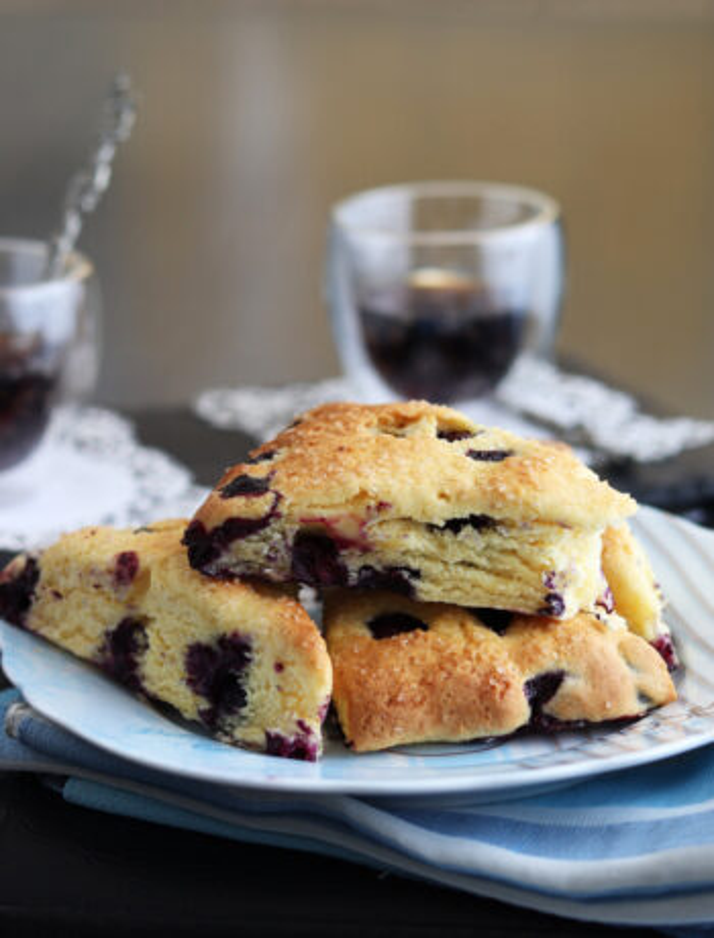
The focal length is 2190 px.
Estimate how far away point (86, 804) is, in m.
0.448
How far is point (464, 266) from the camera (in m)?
0.681
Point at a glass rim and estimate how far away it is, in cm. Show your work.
Location: (451, 190)
Edge pixels: (331, 215), (559, 209)
Apparent size = √((559 - 331)² + (215 - 209)²) = 228 px
Physical size ≈ 7.5 cm
Distance = focal length · physical size / apparent size = 2190 · 7.5 / 228 = 72.0 cm
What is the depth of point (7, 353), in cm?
62.4
